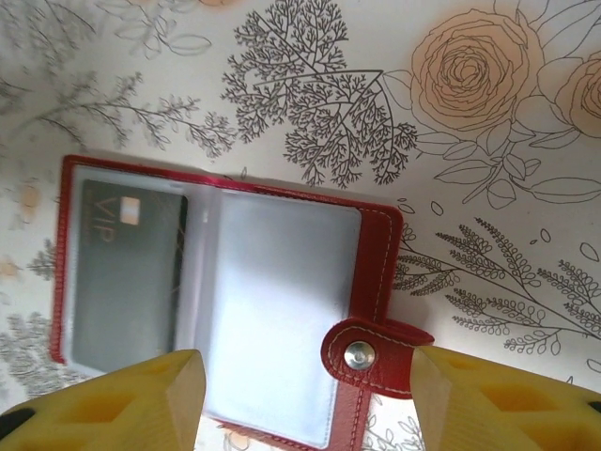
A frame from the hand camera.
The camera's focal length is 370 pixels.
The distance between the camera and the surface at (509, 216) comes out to 121 mm.
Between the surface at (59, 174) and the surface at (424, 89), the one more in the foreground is the surface at (424, 89).
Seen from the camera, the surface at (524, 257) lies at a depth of 120 mm.
